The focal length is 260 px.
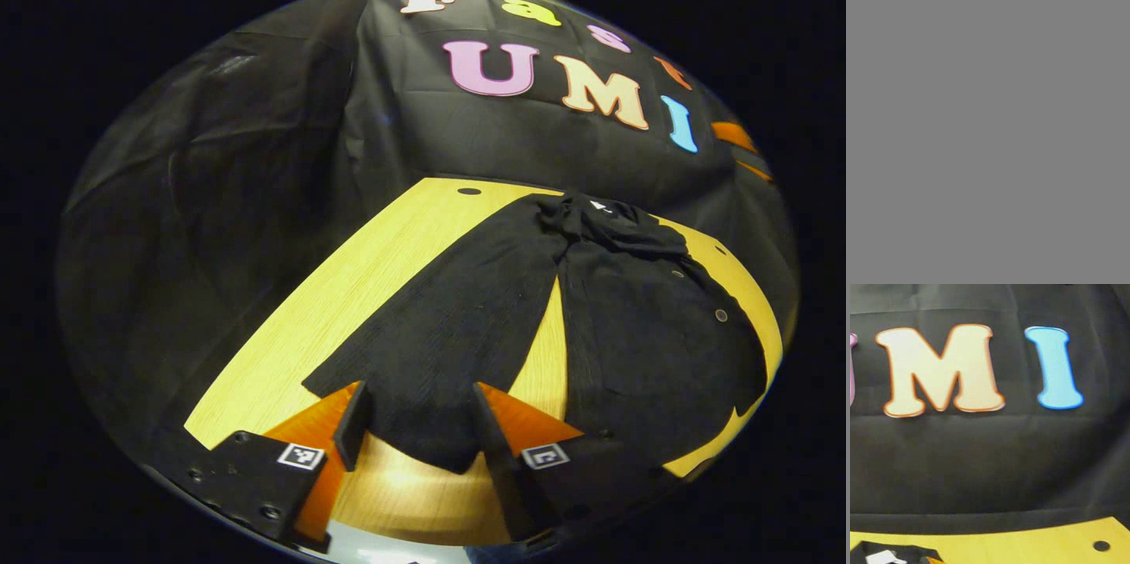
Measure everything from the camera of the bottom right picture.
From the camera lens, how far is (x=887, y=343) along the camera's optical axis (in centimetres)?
70.4

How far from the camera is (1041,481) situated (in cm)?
81.3

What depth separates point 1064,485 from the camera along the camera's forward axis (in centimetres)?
83.9

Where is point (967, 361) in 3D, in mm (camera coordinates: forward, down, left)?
(757, -203, 51)

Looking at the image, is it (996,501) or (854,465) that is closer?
(854,465)

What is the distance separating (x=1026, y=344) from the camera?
2.640 ft

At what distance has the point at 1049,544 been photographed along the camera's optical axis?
53.7 centimetres

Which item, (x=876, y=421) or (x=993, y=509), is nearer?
(x=876, y=421)

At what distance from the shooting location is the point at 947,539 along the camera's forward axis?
20.98 inches

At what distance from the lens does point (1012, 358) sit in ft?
2.59

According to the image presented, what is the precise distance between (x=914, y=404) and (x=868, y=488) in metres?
0.32

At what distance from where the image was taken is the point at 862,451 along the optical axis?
676 mm

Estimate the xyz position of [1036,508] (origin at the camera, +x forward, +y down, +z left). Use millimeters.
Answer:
(817, 290, -174)

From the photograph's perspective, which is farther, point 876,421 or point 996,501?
point 996,501

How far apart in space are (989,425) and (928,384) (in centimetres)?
21.5

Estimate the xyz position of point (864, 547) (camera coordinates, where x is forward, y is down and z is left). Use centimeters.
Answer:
(41.5, 28.1, 22.9)

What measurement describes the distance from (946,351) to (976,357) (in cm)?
9.2

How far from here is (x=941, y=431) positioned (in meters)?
0.73

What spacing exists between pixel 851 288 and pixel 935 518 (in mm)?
888

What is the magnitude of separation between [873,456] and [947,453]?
218 mm

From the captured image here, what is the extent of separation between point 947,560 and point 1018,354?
0.66m
